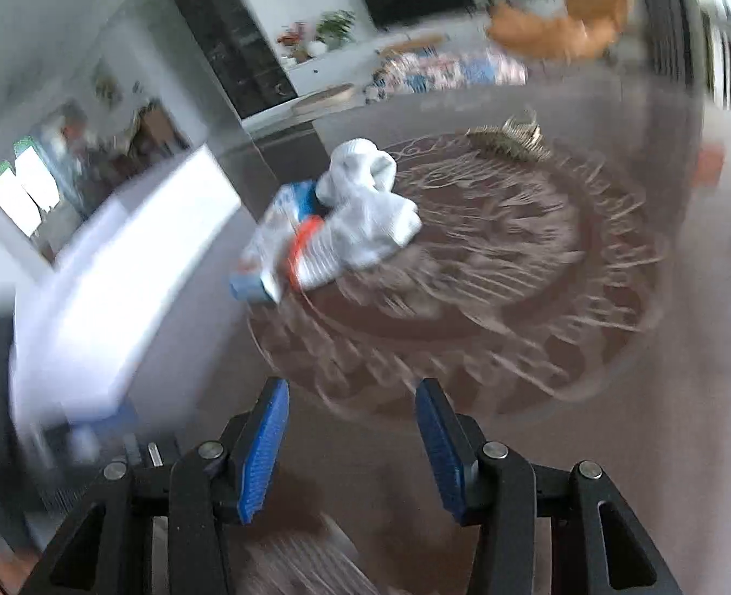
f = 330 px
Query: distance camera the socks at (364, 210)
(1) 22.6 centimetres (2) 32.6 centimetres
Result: 1
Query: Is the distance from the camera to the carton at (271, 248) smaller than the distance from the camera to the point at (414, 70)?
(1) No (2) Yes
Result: 2
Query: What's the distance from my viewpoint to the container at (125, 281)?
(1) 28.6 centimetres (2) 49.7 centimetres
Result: 1
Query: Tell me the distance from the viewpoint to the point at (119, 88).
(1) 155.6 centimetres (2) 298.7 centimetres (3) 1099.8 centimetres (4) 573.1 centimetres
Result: 2
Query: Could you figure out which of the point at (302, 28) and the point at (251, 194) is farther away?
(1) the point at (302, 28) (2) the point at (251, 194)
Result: 1
